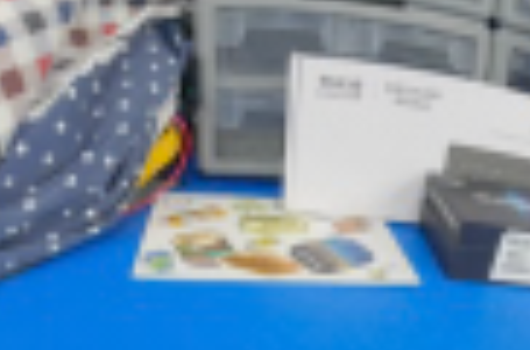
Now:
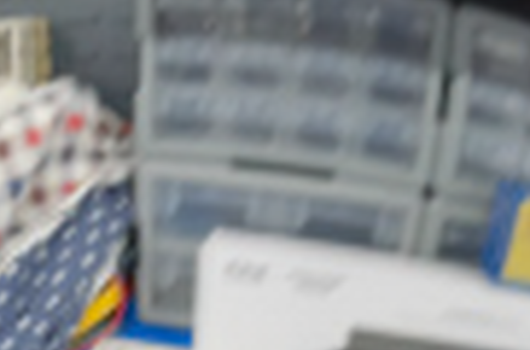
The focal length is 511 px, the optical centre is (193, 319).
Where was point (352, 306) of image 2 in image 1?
[448, 123]
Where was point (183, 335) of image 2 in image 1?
[254, 183]
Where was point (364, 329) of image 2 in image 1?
[462, 147]
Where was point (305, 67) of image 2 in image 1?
out of view
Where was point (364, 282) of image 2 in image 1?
[460, 97]
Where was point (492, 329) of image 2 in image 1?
out of view
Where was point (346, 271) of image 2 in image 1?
[442, 84]
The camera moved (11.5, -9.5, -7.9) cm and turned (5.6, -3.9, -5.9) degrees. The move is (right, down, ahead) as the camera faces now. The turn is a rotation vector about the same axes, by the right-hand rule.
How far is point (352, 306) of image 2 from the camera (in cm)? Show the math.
Match in image 1: (448, 123)
Lens distortion: too large to triangulate
Depth ≈ 45.0 cm
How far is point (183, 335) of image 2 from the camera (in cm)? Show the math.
Match in image 1: (254, 183)
Lens distortion: small
With the camera's turn undone = (254, 183) rotated by (-5.6, 3.9, 5.9) degrees = (299, 243)
Disparity in x = 299 - 183 = 116 px
Pixels from centre = 299 - 193 = 106 px
Depth = (focal length · move right - pixels from centre · move ahead) / disparity = (511 · 11.5 - 106 · (-7.9)) / 116 = (5876.5 - (-837.4)) / 116 = 6713.9 / 116 = 57.9 cm
